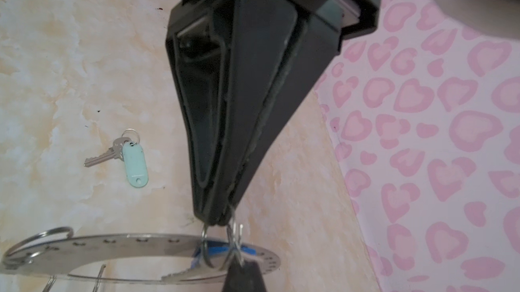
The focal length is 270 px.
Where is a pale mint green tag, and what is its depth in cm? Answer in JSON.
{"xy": [137, 171], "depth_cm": 28.4}
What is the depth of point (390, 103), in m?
0.595
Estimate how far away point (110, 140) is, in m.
0.282
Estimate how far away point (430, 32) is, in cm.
57.0
